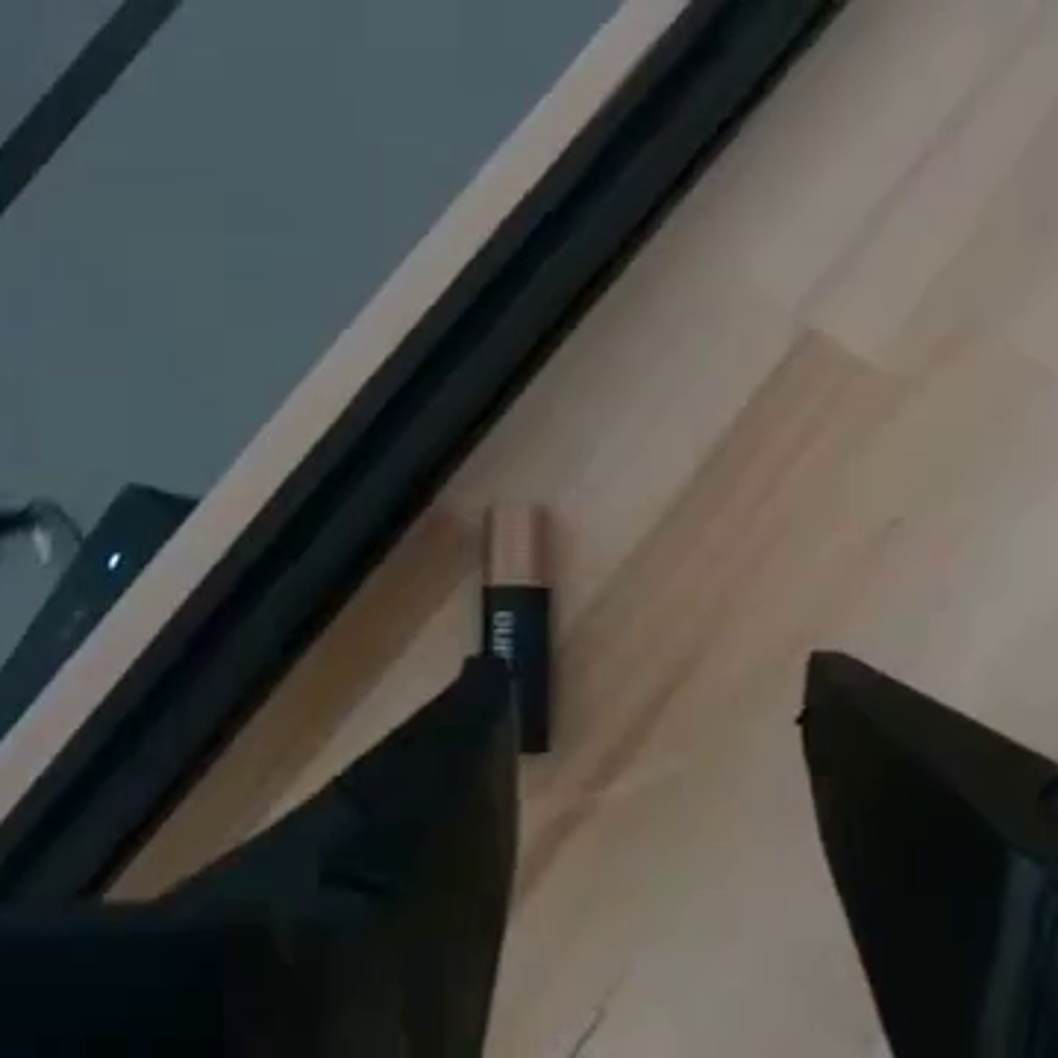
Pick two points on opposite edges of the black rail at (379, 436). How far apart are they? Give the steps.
Physical size ≈ 2.4 cm
Edges: (347, 409), (439, 486)
Apparent size = sqrt((439 - 347)^2 + (486 - 409)^2) = 120 px
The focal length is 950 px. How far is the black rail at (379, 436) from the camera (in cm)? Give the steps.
Distance from the camera = focal length * physical size / apparent size = 950 * 2.4 / 120 = 19.0 cm
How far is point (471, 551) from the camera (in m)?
0.197
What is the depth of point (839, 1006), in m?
0.172
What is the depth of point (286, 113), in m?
1.207
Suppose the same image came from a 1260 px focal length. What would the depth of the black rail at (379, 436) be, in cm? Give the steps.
Distance from the camera = focal length * physical size / apparent size = 1260 * 2.4 / 120 = 25.2 cm
